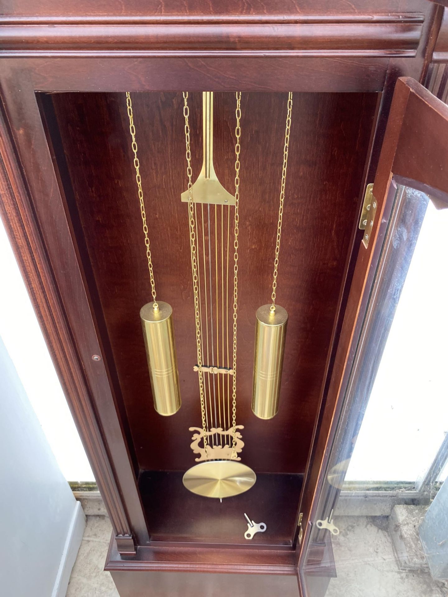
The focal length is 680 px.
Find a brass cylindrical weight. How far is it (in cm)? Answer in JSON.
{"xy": [161, 357], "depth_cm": 119.2}
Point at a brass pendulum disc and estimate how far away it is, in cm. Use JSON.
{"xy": [219, 478], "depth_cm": 151.4}
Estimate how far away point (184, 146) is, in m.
1.110
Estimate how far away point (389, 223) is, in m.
0.916
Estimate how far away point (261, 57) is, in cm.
88.1
